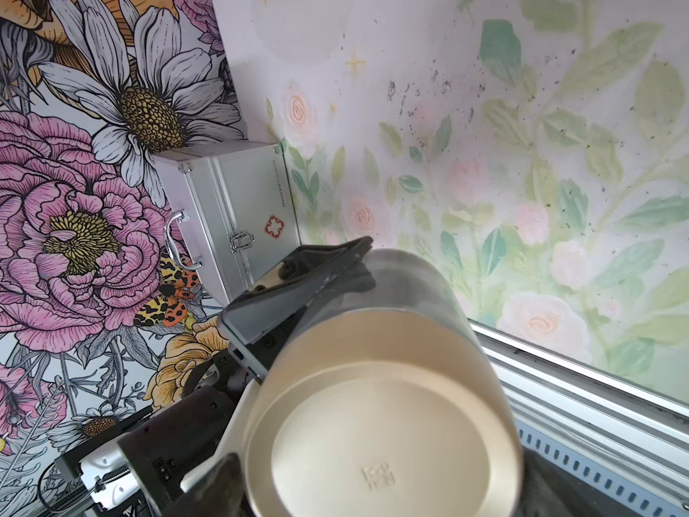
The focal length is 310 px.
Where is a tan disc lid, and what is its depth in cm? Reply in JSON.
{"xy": [383, 461], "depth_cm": 8.2}
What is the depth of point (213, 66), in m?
0.560
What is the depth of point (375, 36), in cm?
32.5
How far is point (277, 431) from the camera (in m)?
0.081
